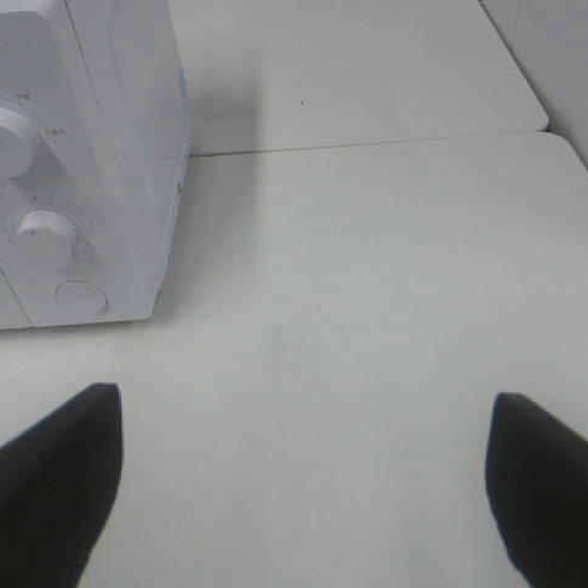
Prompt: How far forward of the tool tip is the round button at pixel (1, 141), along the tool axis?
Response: Still 24.9 centimeters.

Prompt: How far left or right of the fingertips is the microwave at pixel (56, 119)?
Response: About 14.1 centimeters left.

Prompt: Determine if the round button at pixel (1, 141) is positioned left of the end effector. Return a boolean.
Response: True

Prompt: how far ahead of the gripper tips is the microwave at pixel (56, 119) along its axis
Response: I'd say 26.3 centimeters.

